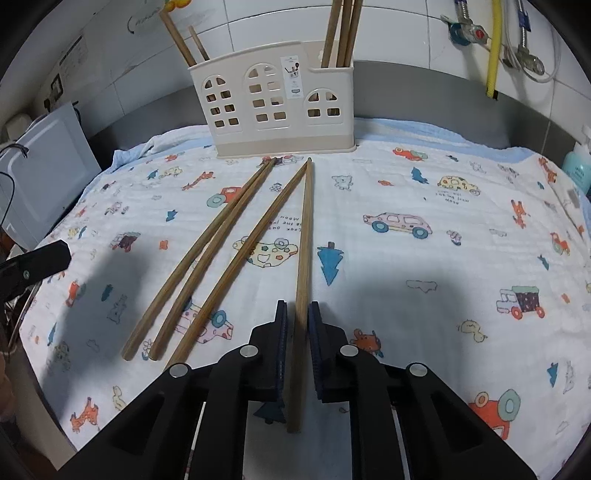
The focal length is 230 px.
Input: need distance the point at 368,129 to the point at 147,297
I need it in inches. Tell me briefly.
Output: Close to 13.7 inches.
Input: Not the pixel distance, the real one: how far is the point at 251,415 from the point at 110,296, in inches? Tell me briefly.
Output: Estimated: 6.5 inches.
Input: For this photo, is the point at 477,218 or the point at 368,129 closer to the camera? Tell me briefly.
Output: Going with the point at 477,218.
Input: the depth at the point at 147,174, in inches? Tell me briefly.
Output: 12.4 inches, roughly.
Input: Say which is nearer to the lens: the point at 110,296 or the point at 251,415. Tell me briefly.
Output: The point at 251,415, I think.
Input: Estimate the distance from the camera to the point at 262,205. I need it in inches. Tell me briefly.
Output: Roughly 7.9 inches from the viewpoint.
